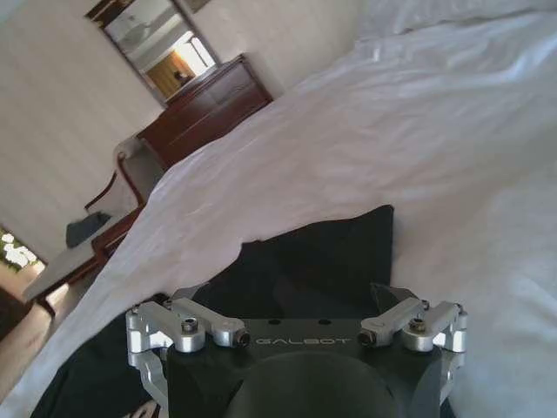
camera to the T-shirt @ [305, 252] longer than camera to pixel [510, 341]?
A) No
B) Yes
B
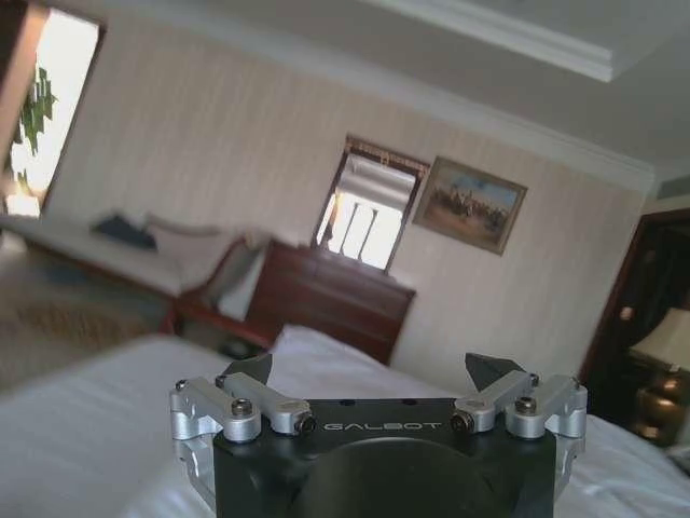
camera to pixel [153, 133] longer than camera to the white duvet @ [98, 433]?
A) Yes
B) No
A
